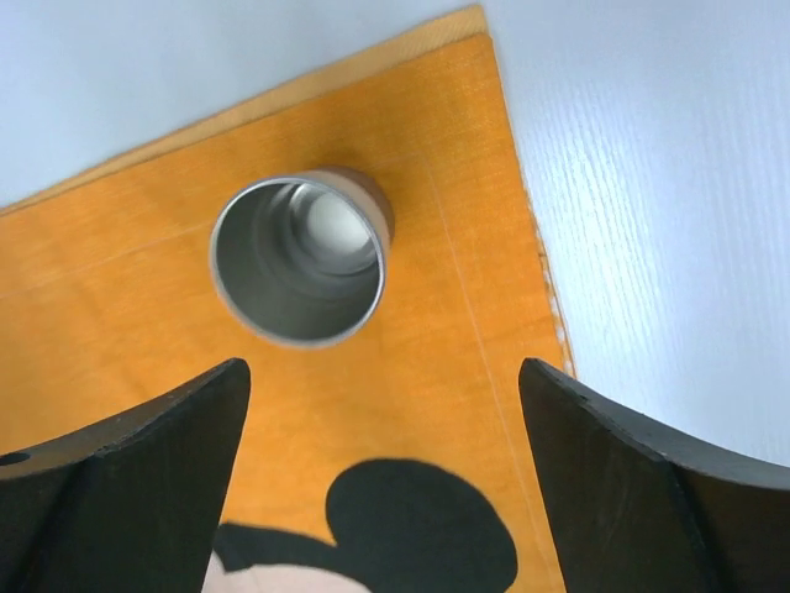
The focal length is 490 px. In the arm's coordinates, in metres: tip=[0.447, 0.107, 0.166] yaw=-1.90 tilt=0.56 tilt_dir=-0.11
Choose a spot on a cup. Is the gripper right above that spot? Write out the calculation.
Cup: at (300, 241)
Spot straight below the gripper: (420, 255)
Gap right in the image ≈ -0.071 m
Gap up in the image ≈ 0.006 m
Image right, in the arm's axes = (cos(yaw), sin(yaw)) = (cos(-1.90), sin(-1.90)) = (-0.323, -0.946)
Image up, in the arm's axes = (-sin(yaw), cos(yaw)) = (0.946, -0.323)
Move = gap right * image right + gap up * image up = -0.071 * (-0.323, -0.946) + 0.006 * (0.946, -0.323) = (0.029, 0.065) m
Target = tip + move = (0.447, 0.107) + (0.029, 0.065) = (0.476, 0.172) m
Distance to move = sqrt(0.029^2 + 0.065^2) = 0.071 m
Lined up (within 0.02 m)? 0.071 >= 0.02, so no
